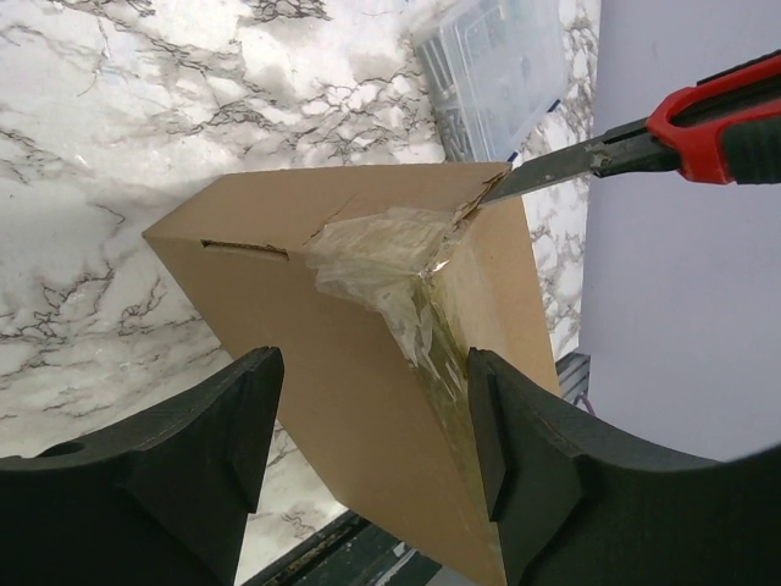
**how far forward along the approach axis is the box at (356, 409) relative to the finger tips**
19 millimeters

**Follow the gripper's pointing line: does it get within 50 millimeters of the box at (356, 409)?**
no

